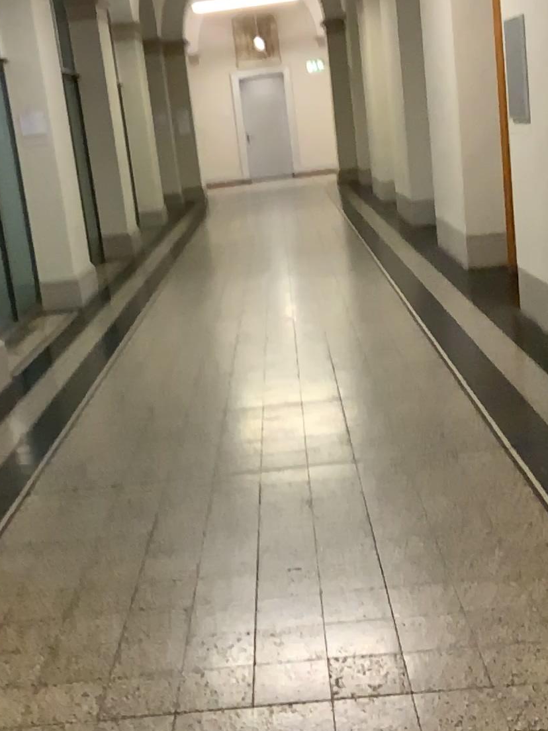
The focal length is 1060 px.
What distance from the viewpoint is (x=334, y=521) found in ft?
12.6

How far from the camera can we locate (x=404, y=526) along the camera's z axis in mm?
3716

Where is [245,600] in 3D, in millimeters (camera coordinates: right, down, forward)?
(-90, 729, 3296)

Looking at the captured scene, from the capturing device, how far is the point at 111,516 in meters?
4.12

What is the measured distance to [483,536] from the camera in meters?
3.56

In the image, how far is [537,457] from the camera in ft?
13.9

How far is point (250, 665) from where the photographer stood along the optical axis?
291cm

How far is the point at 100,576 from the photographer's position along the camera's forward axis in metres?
3.58

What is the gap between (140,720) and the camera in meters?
2.69

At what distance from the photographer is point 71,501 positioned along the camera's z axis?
4.33 metres
